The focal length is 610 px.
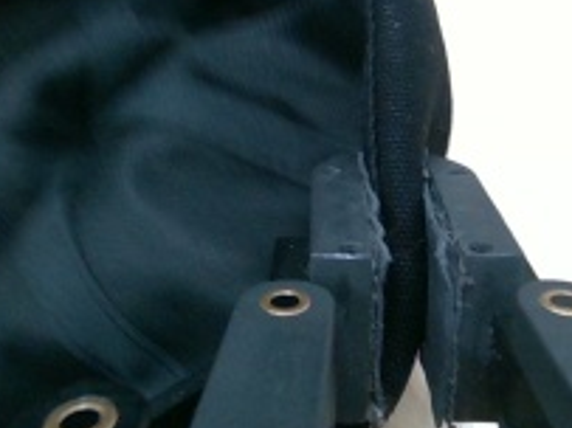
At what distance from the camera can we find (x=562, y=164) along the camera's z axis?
155mm

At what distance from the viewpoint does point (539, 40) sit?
17.6 cm

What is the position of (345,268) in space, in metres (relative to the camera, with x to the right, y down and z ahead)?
(0.008, 0.007, 0.077)

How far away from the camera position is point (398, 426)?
0.435 ft

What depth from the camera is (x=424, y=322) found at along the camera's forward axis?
0.090 metres

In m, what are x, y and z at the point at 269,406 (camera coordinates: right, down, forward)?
(-0.001, 0.017, 0.056)

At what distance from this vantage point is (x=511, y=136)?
162 millimetres

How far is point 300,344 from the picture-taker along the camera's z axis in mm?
64

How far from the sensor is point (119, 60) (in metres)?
0.195

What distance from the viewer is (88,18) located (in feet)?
0.651

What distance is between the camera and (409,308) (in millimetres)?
90

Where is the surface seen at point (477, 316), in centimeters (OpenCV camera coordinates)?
(2.4, 1.3, 7.6)
